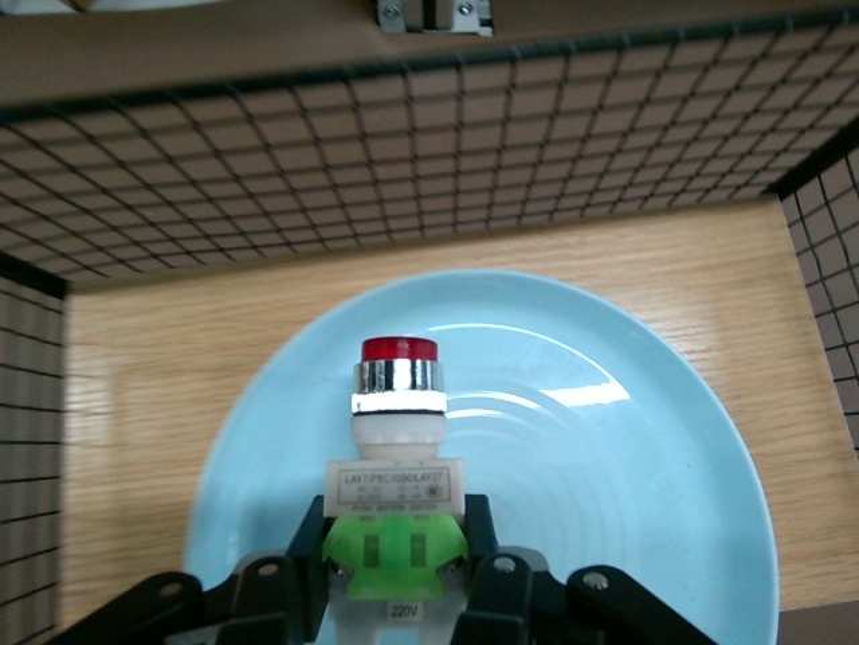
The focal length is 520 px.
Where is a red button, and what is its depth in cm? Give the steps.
Location: (385, 348)
Edge pixels: (363, 348), (436, 348)
Span in the image = 436 - 363 = 73 px
True span: about 2.1 cm
Distance from the camera = focal length * true span / span in the image = 520 * 2.1 / 73 = 15.0 cm
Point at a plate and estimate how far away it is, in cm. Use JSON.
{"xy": [607, 457], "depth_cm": 18.7}
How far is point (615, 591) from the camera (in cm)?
10.4
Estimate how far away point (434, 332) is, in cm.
19.3
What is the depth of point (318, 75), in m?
0.117
